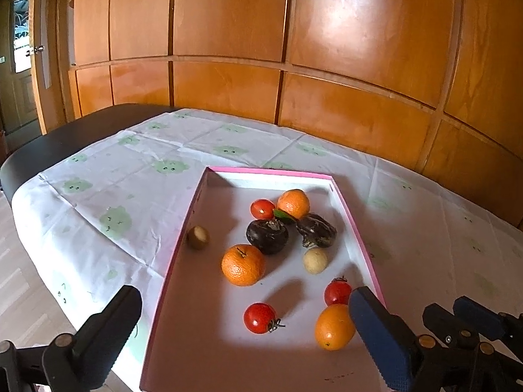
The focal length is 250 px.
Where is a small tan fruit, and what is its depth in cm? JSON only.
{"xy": [315, 261], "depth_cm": 23.2}
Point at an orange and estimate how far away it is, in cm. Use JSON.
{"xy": [243, 261], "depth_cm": 20.9}
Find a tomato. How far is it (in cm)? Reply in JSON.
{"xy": [337, 292], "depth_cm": 20.1}
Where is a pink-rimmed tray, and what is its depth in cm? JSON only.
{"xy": [202, 357], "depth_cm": 16.9}
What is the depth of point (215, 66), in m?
0.608
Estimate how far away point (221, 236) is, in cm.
27.8
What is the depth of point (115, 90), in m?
0.848
